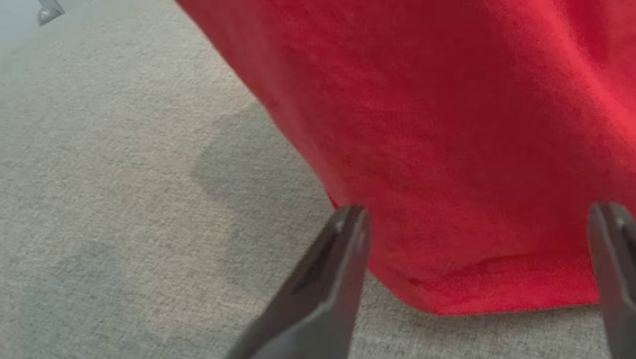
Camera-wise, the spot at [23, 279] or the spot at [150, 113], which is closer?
the spot at [23, 279]

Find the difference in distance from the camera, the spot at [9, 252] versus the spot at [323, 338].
220 millimeters

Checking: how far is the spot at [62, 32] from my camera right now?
529 millimeters

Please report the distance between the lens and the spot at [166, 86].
374 millimeters

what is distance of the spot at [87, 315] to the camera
253 millimeters

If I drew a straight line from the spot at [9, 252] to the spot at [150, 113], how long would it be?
103 millimeters

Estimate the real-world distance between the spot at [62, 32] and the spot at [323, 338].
514 millimeters

